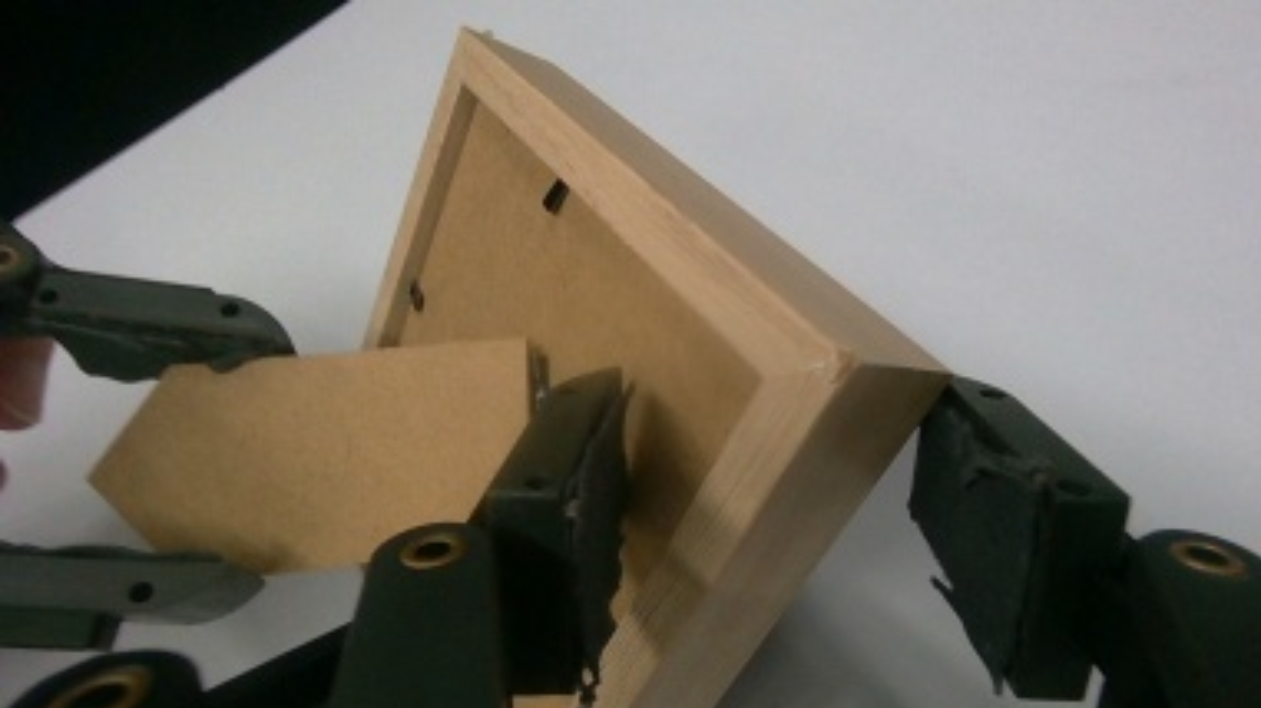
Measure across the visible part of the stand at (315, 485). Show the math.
True size ≈ 3.8 cm
Opposite edges: (304, 358), (322, 566)
Size in pixels = √((322 - 304)² + (566 - 358)²) = 209 px
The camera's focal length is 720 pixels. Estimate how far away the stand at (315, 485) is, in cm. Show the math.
Distance = focal length × true size / size in pixels = 720 × 3.8 / 209 = 13.1 cm
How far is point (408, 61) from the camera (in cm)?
36.9
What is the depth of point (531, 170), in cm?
13.3
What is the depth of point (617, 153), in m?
0.11
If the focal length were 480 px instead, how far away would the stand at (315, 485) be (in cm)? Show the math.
Distance = focal length × true size / size in pixels = 480 × 3.8 / 209 = 8.7 cm
